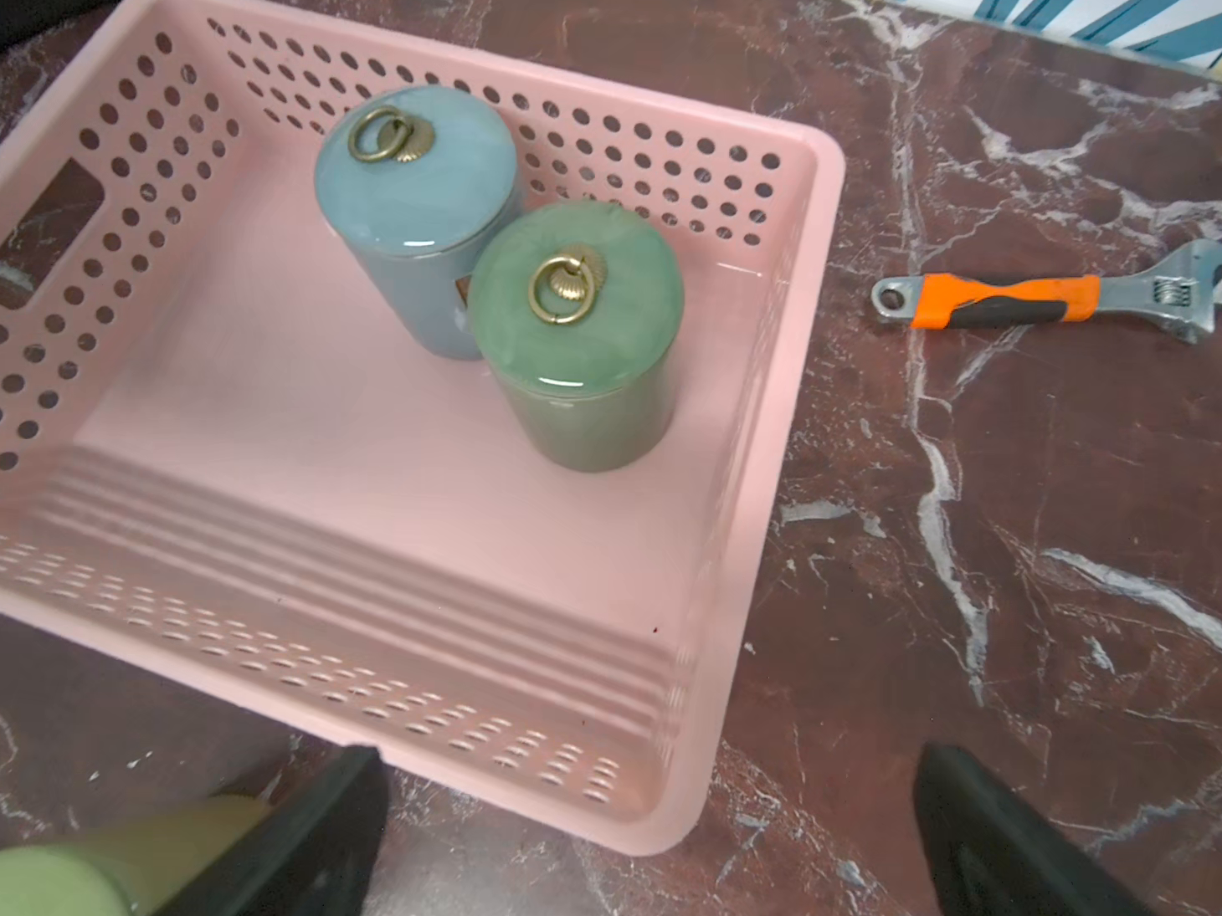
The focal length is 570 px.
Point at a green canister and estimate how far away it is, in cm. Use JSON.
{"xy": [575, 304], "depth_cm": 19.6}
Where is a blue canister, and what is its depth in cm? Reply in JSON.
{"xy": [419, 196], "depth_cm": 21.4}
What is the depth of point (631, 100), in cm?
24.5
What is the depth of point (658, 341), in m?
0.20
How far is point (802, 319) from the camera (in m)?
0.21
